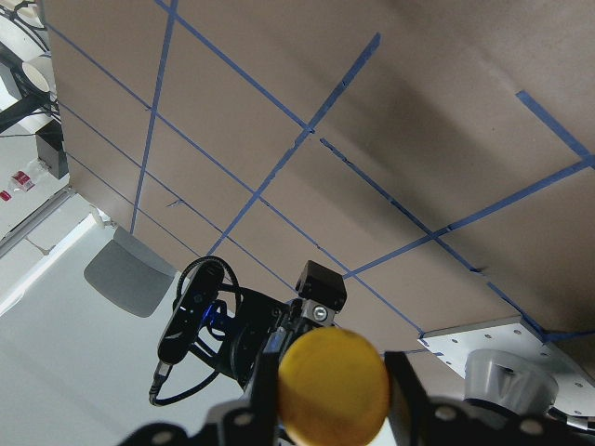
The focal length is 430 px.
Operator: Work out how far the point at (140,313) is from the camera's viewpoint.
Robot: The point at (140,313) sits about 84.4 in away.
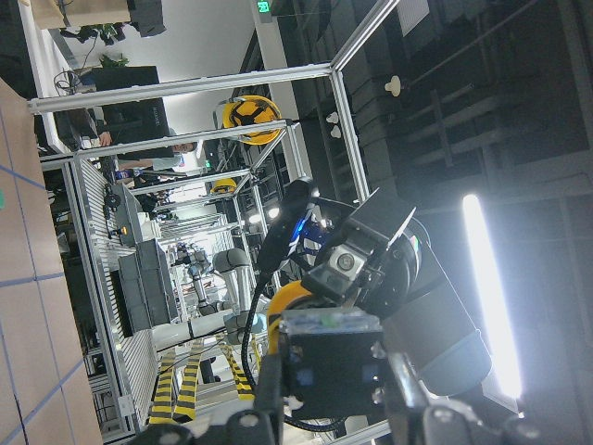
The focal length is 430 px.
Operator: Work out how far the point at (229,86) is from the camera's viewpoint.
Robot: The point at (229,86) sits about 52.6 in away.
